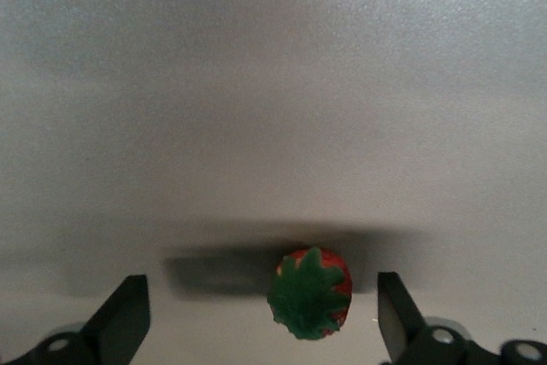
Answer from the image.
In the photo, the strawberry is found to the right of the gripper.
